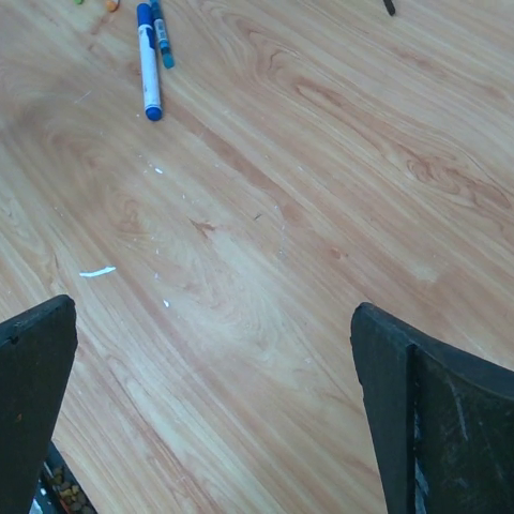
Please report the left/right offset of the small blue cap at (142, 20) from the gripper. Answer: Just about 0.087 m left.
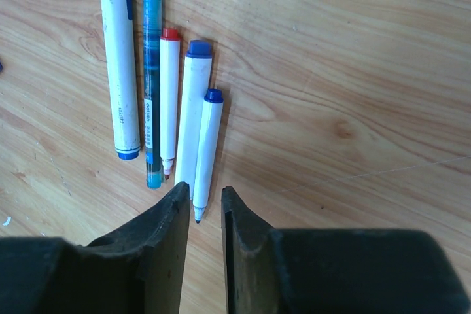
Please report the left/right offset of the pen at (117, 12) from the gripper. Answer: Just about 0.043 m left.
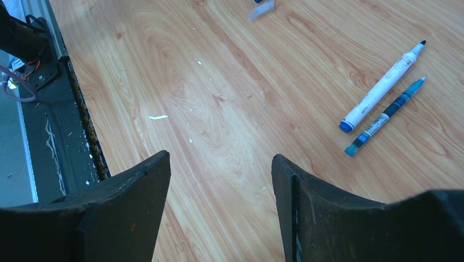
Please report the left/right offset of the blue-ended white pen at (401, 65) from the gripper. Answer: Just about 0.199 m right.
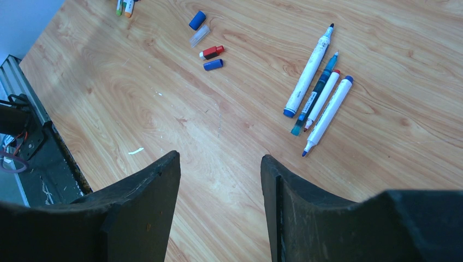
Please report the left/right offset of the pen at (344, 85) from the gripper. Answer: Just about 0.143 m right.
